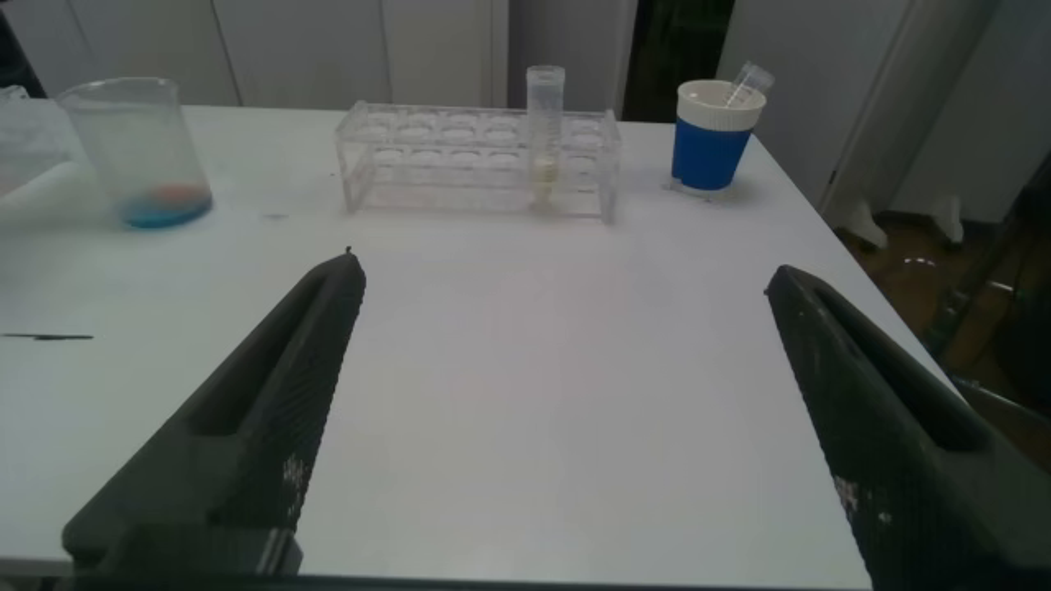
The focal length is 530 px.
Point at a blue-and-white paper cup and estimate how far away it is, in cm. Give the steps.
Pixel: (713, 125)
Edges: (714, 189), (723, 81)
Span in the image = sqrt((723 - 714)^2 + (189 - 81)^2) = 108 px
Physical span: about 10.2 cm
Distance from the camera = focal length * physical span / span in the image = 530 * 10.2 / 108 = 50.1 cm
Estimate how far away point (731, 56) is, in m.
1.430
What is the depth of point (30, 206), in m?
0.474
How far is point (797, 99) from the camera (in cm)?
145.9
